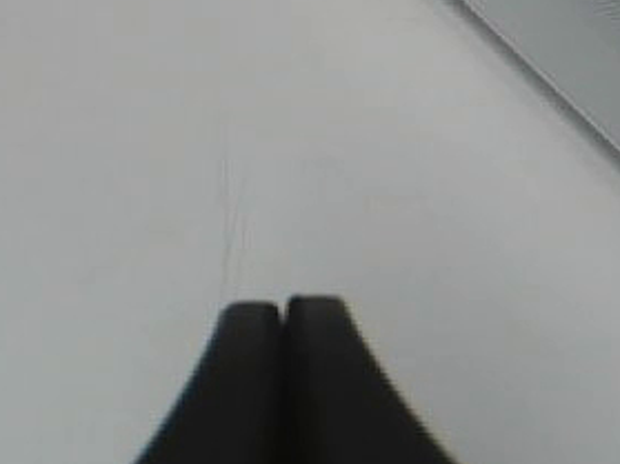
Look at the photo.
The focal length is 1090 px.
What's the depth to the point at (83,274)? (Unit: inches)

16.7

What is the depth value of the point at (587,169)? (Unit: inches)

17.6

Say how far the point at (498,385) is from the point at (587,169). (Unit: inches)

4.2

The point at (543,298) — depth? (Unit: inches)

16.2

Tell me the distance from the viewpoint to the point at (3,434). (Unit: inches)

15.2

